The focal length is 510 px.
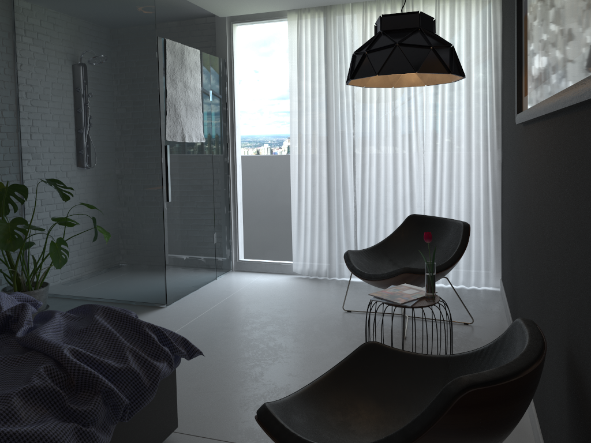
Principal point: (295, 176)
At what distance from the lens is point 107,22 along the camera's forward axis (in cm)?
401

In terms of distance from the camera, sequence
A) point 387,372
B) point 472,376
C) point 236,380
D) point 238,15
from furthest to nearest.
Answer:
point 238,15
point 236,380
point 387,372
point 472,376

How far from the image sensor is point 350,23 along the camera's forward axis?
453 centimetres

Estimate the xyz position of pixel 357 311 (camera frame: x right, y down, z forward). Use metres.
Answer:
(0.46, 1.01, 3.78)

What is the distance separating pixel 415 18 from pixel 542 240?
1192 millimetres

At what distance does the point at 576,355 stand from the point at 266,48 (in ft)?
13.4

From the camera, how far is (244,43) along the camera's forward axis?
5.01 meters

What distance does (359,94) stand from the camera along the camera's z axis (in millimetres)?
4571

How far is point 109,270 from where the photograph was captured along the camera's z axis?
4.16 m

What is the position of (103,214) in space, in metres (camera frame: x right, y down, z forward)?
(-1.56, 0.32, 4.14)

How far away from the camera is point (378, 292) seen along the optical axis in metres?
2.75

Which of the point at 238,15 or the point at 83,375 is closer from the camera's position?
the point at 83,375

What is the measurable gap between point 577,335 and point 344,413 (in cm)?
83

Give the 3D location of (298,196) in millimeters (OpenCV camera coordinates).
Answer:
(24, 190, 4750)

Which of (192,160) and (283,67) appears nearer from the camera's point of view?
(192,160)

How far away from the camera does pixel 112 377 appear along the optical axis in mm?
1670

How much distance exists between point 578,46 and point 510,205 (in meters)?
2.26

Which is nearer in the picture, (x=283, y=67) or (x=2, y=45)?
(x=2, y=45)

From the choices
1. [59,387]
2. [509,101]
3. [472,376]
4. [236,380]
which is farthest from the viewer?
[509,101]

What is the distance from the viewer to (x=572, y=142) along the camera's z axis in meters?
1.42

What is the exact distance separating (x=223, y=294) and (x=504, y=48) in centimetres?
300

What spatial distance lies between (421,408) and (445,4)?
3.48m

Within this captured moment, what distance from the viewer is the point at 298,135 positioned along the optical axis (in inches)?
185
